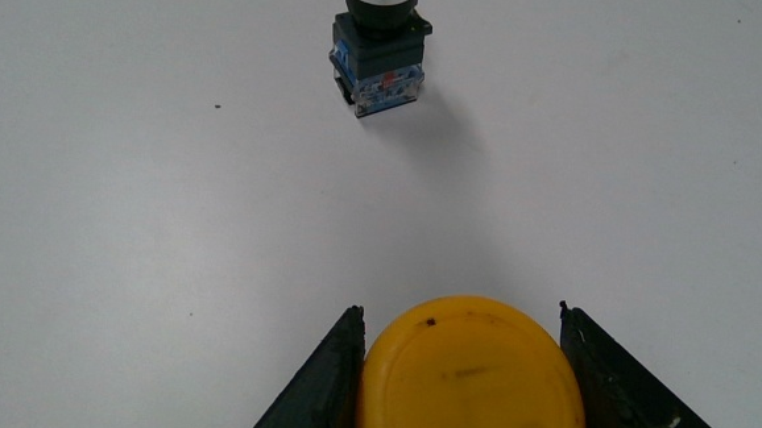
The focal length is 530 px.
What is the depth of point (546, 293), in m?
0.21
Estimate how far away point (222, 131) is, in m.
0.23
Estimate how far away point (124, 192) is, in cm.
21.0
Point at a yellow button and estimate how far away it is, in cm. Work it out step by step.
Location: (472, 419)
Endpoints: (357, 407), (582, 407)
Span in the image = 582 - 357 = 225 px
Real span ~ 3.5 cm
Distance from the camera = focal length * real span / span in the image = 530 * 3.5 / 225 = 8.2 cm
